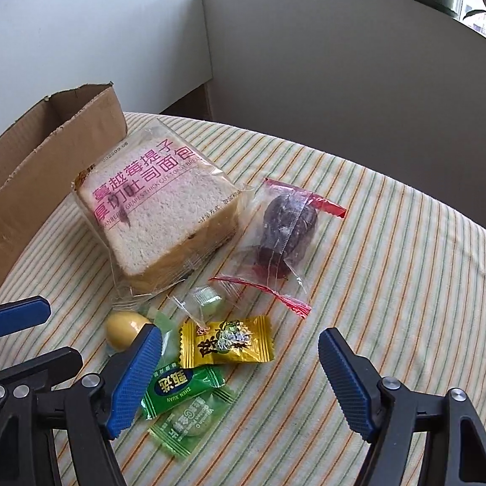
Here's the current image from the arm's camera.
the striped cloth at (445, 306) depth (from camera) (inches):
5
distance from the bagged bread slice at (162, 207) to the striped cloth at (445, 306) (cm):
19
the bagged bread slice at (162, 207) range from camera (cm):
14
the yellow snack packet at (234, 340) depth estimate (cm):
13
